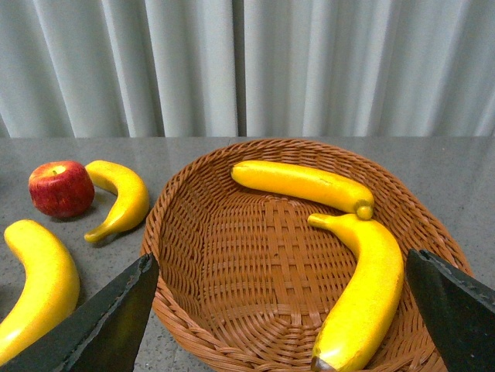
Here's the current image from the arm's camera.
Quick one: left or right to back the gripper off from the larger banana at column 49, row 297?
right

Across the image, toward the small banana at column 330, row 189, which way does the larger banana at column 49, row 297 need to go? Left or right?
right

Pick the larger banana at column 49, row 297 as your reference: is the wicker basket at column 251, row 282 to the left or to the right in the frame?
right

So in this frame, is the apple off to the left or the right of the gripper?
left

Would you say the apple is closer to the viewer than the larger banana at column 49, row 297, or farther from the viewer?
farther

